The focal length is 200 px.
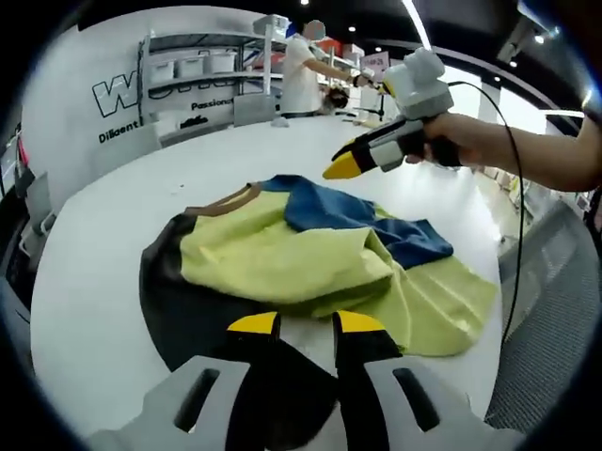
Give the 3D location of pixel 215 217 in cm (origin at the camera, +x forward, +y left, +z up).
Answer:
(26.6, 12.9, 1.1)

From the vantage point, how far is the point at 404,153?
18.9 centimetres

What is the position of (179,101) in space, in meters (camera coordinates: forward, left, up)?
(1.764, 1.582, 1.541)

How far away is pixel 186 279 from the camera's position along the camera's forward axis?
16.4cm

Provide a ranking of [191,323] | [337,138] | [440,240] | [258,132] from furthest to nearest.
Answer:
[258,132] → [337,138] → [440,240] → [191,323]

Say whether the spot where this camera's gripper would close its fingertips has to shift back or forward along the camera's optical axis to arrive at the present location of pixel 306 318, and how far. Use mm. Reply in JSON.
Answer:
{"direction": "forward", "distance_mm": 33}

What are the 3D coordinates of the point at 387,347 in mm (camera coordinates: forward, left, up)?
(69, -35, -53)

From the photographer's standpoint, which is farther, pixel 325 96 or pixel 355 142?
pixel 325 96

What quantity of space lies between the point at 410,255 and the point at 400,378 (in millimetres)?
197

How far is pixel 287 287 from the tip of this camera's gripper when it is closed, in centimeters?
1.8

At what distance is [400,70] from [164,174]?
57.3 centimetres

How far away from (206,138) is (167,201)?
61.8cm

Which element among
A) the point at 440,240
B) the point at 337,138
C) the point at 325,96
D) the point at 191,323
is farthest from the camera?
the point at 325,96

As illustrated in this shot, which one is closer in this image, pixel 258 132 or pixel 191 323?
pixel 191 323

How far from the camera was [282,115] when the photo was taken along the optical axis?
1.429m

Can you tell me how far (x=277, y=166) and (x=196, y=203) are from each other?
0.701ft

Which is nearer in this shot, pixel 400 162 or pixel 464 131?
pixel 464 131

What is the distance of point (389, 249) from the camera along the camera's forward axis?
0.745 feet

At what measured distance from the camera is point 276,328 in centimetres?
9.0

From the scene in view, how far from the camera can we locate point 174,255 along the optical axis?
0.642ft

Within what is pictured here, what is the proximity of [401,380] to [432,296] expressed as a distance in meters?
0.161

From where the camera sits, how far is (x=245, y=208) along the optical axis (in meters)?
0.284

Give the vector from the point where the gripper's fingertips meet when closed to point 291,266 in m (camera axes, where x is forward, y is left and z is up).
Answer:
(0.024, 0.008, 0.019)

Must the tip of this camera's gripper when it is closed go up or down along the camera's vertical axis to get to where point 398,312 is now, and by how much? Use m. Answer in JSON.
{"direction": "down", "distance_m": 0.026}

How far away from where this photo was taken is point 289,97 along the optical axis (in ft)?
4.332

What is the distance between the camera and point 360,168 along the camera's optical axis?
0.717ft

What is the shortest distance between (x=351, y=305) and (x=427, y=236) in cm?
17.9
